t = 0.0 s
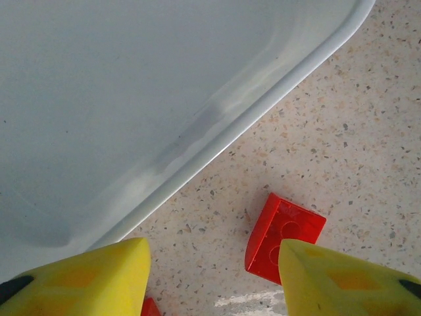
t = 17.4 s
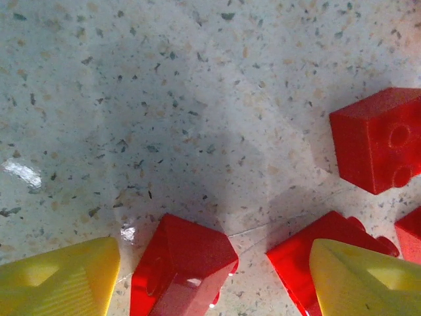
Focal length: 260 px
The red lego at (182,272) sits 7.6 cm from the camera.
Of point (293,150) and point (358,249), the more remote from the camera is point (293,150).
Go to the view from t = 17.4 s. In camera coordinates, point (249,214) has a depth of 10.8 cm.
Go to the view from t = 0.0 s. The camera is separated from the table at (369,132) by 17.0 cm.
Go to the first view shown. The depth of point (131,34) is 15.9 cm.
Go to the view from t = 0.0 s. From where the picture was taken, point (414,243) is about 17.8 cm away.
